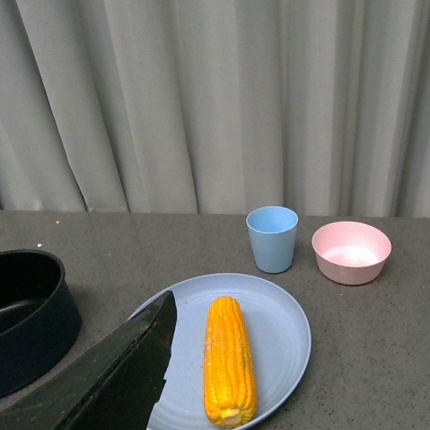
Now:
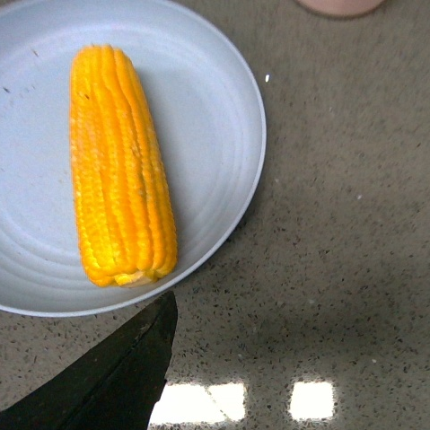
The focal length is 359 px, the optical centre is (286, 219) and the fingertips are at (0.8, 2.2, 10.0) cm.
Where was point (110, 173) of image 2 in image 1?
[228, 353]
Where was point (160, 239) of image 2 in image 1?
[250, 390]
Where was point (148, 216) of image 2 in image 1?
[245, 376]
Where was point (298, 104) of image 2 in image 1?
[329, 330]
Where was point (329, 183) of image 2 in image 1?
[351, 376]
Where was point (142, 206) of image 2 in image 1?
[243, 370]
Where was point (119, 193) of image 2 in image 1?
[232, 362]
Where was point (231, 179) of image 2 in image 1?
[289, 370]
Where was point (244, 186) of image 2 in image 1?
[297, 372]
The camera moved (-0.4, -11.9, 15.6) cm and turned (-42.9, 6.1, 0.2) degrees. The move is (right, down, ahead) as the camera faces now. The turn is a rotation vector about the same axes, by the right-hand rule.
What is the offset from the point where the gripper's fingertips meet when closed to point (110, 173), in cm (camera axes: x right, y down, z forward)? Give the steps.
Match in image 1: (228, 353)
Lens distortion: small
Corrected for the turn = (228, 353) rotated by (42.9, -6.1, -0.2) degrees = (185, 71)
Parallax in y = 71 − 173 = -102 px
Pixels from centre = 71 − 219 = -148 px
Depth = (focal length × move down − pixels from centre × move ahead) / parallax = (359 × (-11.9) − (-148) × 15.6) / (-102) = (-4272.1 − (-2308.8)) / (-102) = -1963.3 / (-102) = 19.2 cm
Right of the camera = (x − centre x) × depth / focal length = (110 − 286) × 19.2 / 359 = -9.4 cm
Down from the camera = (y − centre y) × depth / focal length = (173 − 219) × 19.2 / 359 = -2.5 cm
Offset = (right, down, depth) − fingertips = (-9.4, -2.5, 19.2) − (0.8, 2.2, 10.0) = (-10.2, -4.7, 9.2) cm
Between the fingers? no
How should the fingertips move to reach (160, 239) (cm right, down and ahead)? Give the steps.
Match in image 1: (250, 390)
Lens distortion: small
Corrected for the turn = (250, 390) rotated by (42.9, -6.1, -0.2) degrees = (212, 107)
Parallax in y = 107 − 239 = -132 px
Pixels from centre = 107 − 219 = -112 px
Depth = (focal length × move down − pixels from centre × move ahead) / parallax = (359 × (-11.9) − (-112) × 15.6) / (-132) = (-4272.1 − (-1747.2)) / (-132) = -2524.9 / (-132) = 19.1 cm
Right of the camera = (x − centre x) × depth / focal length = (160 − 286) × 19.1 / 359 = -6.7 cm
Down from the camera = (y − centre y) × depth / focal length = (239 − 219) × 19.1 / 359 = 1.1 cm
Offset = (right, down, depth) − fingertips = (-6.7, 1.1, 19.1) − (0.8, 2.2, 10.0) = (-7.5, -1.1, 9.1) cm
Between the fingers? no
